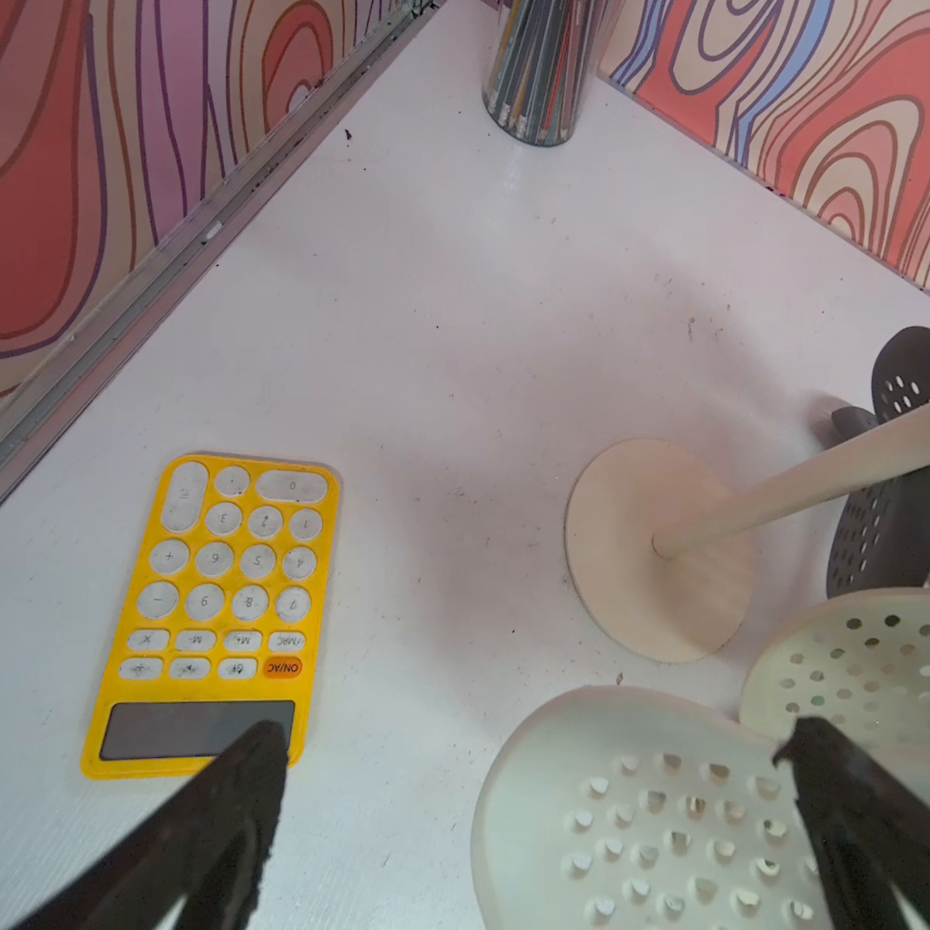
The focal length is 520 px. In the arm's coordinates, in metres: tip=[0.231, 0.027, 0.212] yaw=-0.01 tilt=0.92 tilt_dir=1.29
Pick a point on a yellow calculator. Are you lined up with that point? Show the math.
Yellow calculator: pixel (210, 666)
Spot straight below the gripper: (411, 716)
Gap right in the picture ≈ -0.094 m
Gap up in the picture ≈ 0.021 m
Picture right, in the arm's axes = (cos(yaw), sin(yaw)) = (cos(-0.01), sin(-0.01)) = (1.000, -0.010)
Picture up, in the arm's axes = (-sin(yaw), cos(yaw)) = (0.010, 1.000)
Move = gap right × picture right + gap up × picture up = -0.094 × (1.000, -0.010) + 0.021 × (0.010, 1.000) = (-0.094, 0.022) m
New position = tip + move = (0.231, 0.027) + (-0.094, 0.022) = (0.137, 0.049) m
Length of the move = √((-0.094)² + 0.022²) = 0.097 m
Lined up (within 0.02 m)? 0.097 ≥ 0.02, so no
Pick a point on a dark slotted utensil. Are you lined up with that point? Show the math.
Dark slotted utensil: pixel (897, 514)
Spot straight below the gripper: (411, 716)
Gap right in the picture ≈ 0.155 m
Gap up in the picture ≈ 0.067 m
Picture right, in the arm's axes = (cos(yaw), sin(yaw)) = (cos(-0.01), sin(-0.01)) = (1.000, -0.010)
Picture up, in the arm's axes = (-sin(yaw), cos(yaw)) = (0.010, 1.000)
Move = gap right × picture right + gap up × picture up = 0.155 × (1.000, -0.010) + 0.067 × (0.010, 1.000) = (0.156, 0.065) m
New position = tip + move = (0.231, 0.027) + (0.156, 0.065) = (0.387, 0.092) m
Length of the move = √(0.156² + 0.065²) = 0.169 m
Lined up (within 0.02 m)? 0.169 ≥ 0.02, so no
